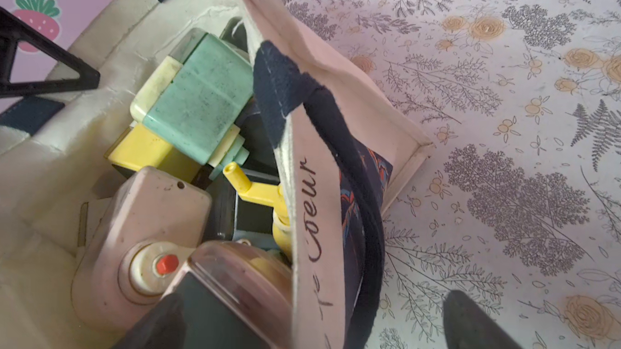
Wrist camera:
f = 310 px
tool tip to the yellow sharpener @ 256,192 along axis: 110 mm.
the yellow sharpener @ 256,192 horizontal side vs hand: Left.
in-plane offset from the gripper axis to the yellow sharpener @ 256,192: Left: 39 mm / down: 38 mm.
